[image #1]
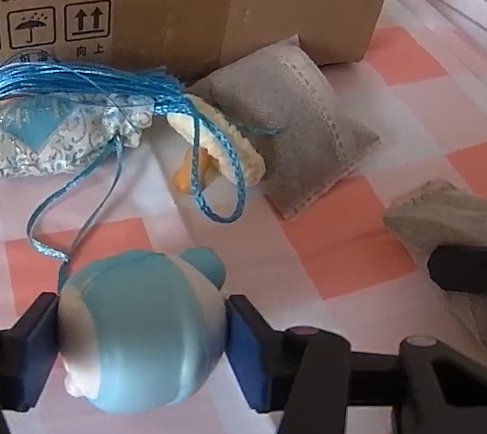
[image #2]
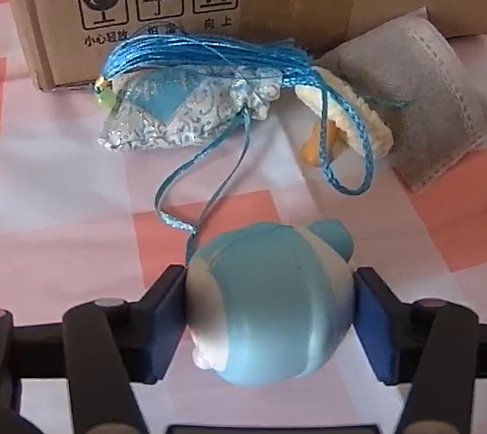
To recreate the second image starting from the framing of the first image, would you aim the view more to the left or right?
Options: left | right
left
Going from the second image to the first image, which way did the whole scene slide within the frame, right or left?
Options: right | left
left
